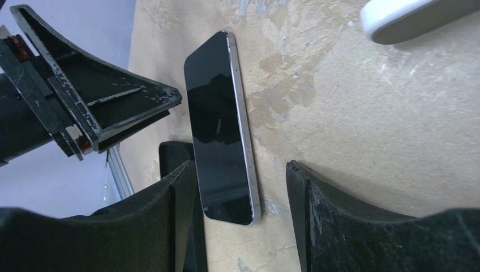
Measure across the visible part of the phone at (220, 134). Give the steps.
Physical size ≈ 14.3 cm
Endpoints: (207, 40), (233, 223)
Apparent size = √((233 − 207)² + (223 − 40)²) = 185 px
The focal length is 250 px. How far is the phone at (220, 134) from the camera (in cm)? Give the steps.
Distance = focal length × physical size ÷ apparent size = 250 × 14.3 ÷ 185 = 19.3 cm
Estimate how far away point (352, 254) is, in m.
0.06
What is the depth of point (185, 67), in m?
0.23
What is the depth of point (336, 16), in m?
0.12
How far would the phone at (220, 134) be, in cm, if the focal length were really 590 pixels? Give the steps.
Distance = focal length × physical size ÷ apparent size = 590 × 14.3 ÷ 185 = 45.6 cm
